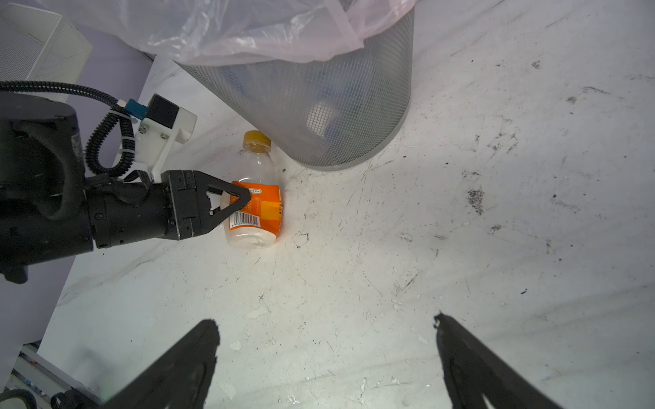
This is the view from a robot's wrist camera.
Do you have the table in sight? True or false?
True

distance from camera to point (565, 65)?
The depth of point (565, 65) is 26.0 cm.

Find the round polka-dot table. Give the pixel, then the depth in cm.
I don't see the round polka-dot table anywhere in the frame.

What's the z-distance of point (434, 98) from the camera?
The estimated depth of point (434, 98) from the camera is 30.6 cm.

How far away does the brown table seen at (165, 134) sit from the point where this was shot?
I'd need a view that shows the brown table, and this one doesn't.

